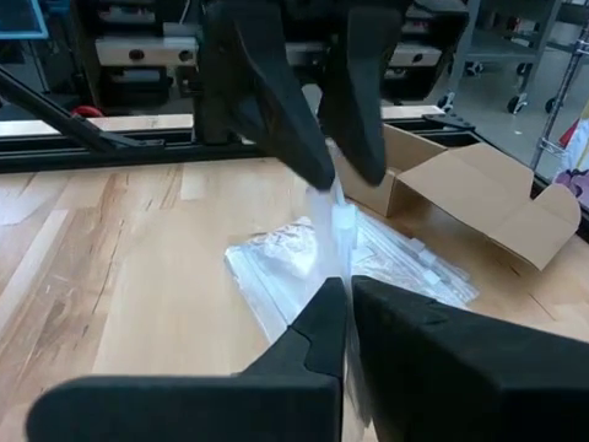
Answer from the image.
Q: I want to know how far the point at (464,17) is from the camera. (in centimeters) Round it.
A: 20cm
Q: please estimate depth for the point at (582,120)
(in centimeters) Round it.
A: 128cm
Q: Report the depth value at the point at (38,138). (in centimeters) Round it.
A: 53cm
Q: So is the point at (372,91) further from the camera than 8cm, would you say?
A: Yes
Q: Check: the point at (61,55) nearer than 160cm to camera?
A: No
